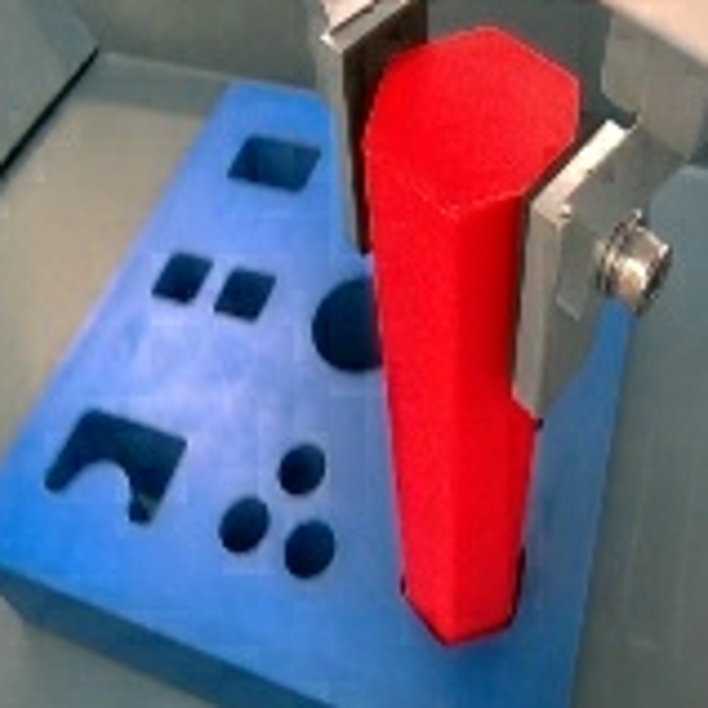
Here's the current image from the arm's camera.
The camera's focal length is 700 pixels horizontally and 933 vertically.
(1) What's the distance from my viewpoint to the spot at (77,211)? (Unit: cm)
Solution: I'd estimate 44.4 cm.
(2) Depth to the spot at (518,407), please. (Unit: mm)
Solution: 136 mm or so.
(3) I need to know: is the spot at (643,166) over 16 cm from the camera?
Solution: No
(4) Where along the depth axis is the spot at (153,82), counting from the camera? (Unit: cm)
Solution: It's 51.1 cm away.
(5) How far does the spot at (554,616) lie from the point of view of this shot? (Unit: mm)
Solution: 215 mm, roughly.
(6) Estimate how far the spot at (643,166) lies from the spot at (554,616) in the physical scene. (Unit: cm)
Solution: They're about 14.0 cm apart.
